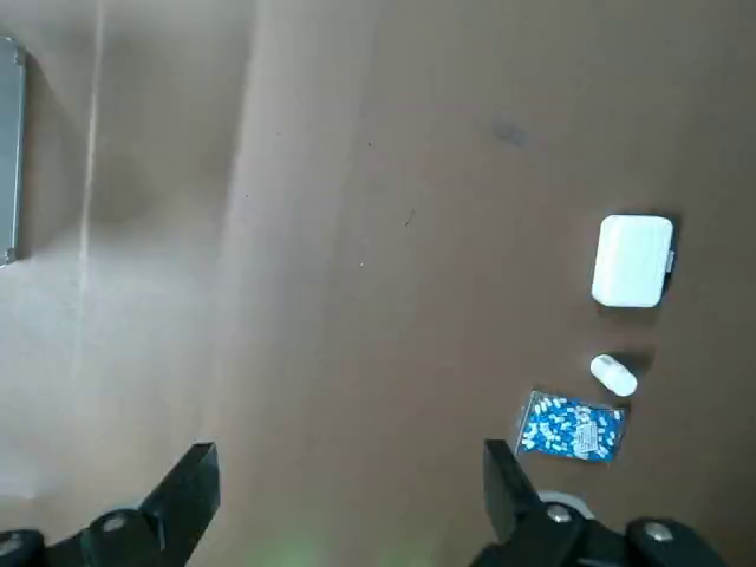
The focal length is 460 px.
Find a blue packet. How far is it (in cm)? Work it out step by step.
Position in the image: (560, 425)
Opposite edges: (522, 420), (621, 440)
Apparent size = sqrt((621 - 522)^2 + (440 - 420)^2) = 101 px
Real size: about 13.9 cm
Depth = focal length * real size / apparent size = 460 * 13.9 / 101 = 63.3 cm
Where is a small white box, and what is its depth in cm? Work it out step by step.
Position in the image: (633, 254)
Opposite edges: (627, 306), (640, 215)
Apparent size = sqrt((640 - 627)^2 + (306 - 215)^2) = 92 px
Real size: about 10.7 cm
Depth = focal length * real size / apparent size = 460 * 10.7 / 92 = 53.5 cm
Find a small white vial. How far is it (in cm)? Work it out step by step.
Position in the image: (610, 372)
Opposite edges: (593, 359), (634, 391)
Apparent size = sqrt((634 - 593)^2 + (391 - 359)^2) = 52 px
Real size: about 6.1 cm
Depth = focal length * real size / apparent size = 460 * 6.1 / 52 = 54.0 cm
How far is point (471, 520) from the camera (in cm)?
64.4
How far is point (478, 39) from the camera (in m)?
0.50
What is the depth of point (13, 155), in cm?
50.5
